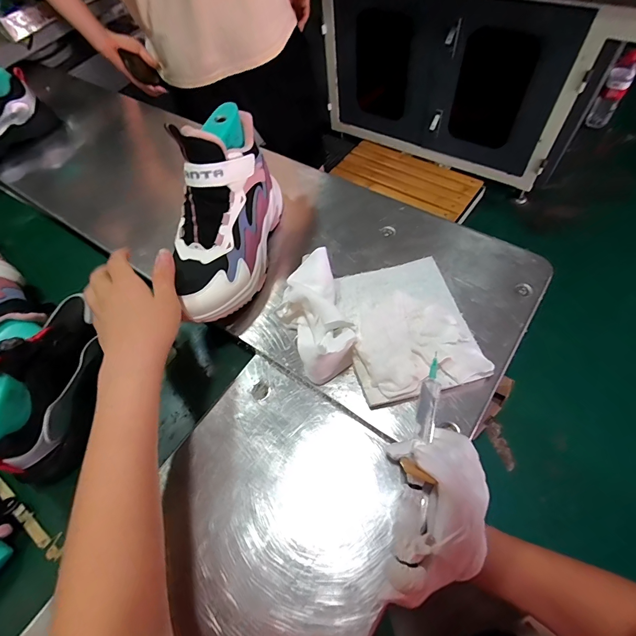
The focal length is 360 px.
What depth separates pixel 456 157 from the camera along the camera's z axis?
1.497 m

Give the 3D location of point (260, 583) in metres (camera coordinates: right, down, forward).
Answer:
(-0.048, 0.224, 0.300)

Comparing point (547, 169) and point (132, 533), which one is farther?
point (547, 169)

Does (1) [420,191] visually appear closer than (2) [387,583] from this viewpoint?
No

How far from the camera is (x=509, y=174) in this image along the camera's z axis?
1.443 metres

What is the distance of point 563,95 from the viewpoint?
1.142 meters

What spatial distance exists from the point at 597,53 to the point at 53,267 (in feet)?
5.107

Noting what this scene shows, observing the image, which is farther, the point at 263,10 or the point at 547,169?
the point at 547,169

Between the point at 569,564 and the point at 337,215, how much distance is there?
18.34 inches

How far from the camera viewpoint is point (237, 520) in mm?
325

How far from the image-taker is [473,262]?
448mm

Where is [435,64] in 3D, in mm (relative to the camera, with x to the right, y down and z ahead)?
(422, -912, 1279)

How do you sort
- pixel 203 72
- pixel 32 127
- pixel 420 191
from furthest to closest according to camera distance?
pixel 420 191 → pixel 203 72 → pixel 32 127

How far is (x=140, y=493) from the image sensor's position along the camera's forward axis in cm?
26.0

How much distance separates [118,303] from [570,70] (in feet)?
4.683

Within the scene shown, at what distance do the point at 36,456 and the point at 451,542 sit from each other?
40.4 centimetres

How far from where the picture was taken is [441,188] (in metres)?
0.889

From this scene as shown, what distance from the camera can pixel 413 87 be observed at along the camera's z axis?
1.399m

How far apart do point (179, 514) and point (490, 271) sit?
1.419ft

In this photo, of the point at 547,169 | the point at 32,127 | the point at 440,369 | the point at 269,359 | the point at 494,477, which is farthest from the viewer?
the point at 547,169

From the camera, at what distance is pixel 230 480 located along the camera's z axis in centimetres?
34.4

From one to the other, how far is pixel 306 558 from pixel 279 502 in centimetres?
5.0

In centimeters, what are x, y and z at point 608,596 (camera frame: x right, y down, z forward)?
(25.8, 24.8, 31.7)
